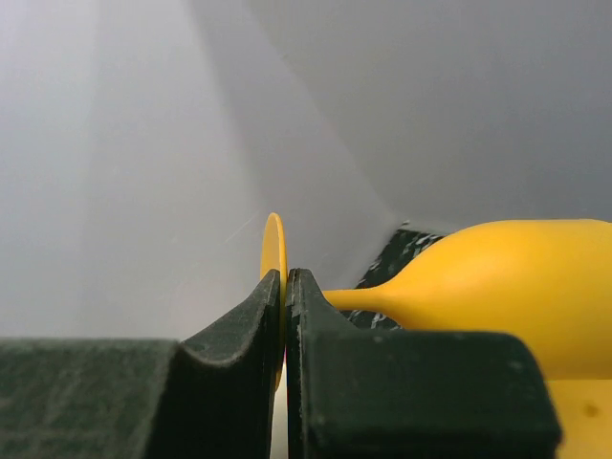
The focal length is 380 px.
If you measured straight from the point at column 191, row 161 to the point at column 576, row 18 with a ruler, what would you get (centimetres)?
Approximately 61.2 centimeters.

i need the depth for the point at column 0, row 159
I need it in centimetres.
Approximately 56.7 centimeters.

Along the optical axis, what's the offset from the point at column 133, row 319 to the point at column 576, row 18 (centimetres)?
Approximately -28.2 centimeters.

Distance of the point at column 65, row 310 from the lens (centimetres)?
Approximately 64.3 centimeters.

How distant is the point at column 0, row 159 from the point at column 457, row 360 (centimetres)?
Approximately 72.9 centimeters.

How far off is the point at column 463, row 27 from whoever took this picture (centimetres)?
Approximately 51.3 centimeters.

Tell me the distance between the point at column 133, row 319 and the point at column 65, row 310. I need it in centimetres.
Approximately 11.3 centimeters.

